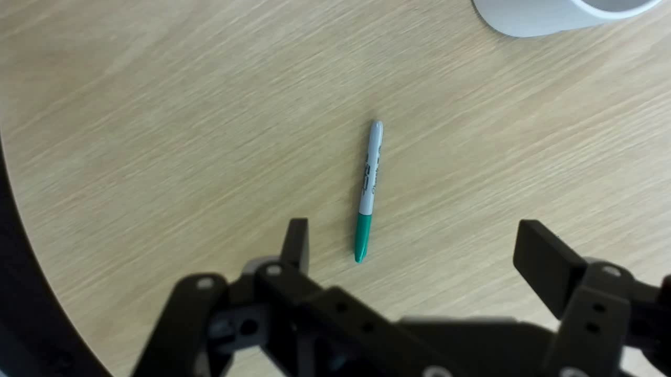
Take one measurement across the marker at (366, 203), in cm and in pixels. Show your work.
Actual size: about 12.9 cm
Endpoints: (357, 263), (379, 120)
Apparent size = sqrt((379 - 357)^2 + (263 - 120)^2) = 145 px
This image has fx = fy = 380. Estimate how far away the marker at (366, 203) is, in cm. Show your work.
Depth = focal length * actual size / apparent size = 380 * 12.9 / 145 = 33.8 cm
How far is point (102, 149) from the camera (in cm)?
31.3
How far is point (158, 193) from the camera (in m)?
0.33
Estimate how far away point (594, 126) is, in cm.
35.8
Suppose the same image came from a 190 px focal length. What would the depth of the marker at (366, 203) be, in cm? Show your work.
Depth = focal length * actual size / apparent size = 190 * 12.9 / 145 = 16.9 cm
